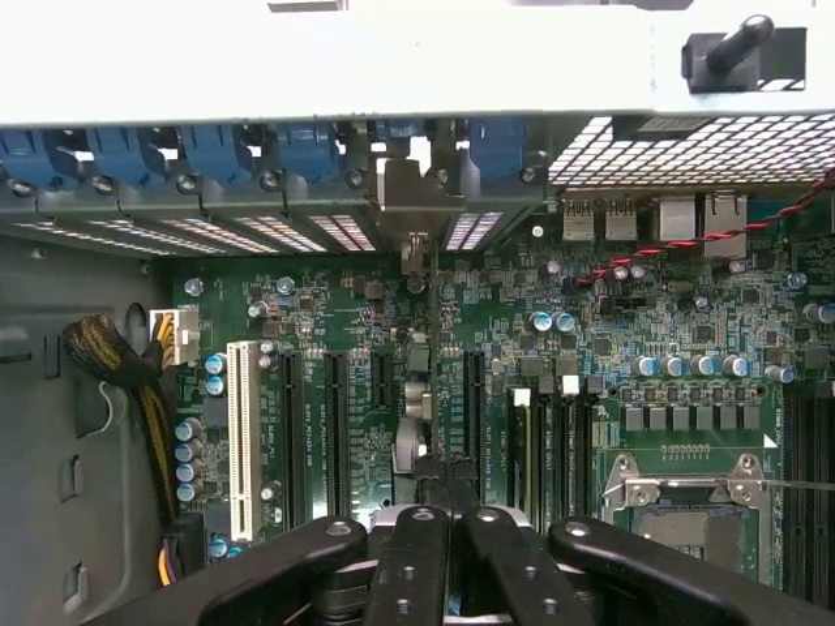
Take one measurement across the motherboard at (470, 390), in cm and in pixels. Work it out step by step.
True size ≈ 28.0 cm
Edges: (178, 376), (801, 406)
Apparent size = √((801 − 178)² + (406 − 376)²) = 624 px
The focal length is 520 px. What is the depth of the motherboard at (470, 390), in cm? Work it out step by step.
Depth = focal length × true size / apparent size = 520 × 28.0 / 624 = 23.3 cm
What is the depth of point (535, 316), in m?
0.23
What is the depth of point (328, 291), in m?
0.23
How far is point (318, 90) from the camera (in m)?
0.08
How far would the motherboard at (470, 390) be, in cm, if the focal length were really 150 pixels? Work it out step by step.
Depth = focal length × true size / apparent size = 150 × 28.0 / 624 = 6.7 cm
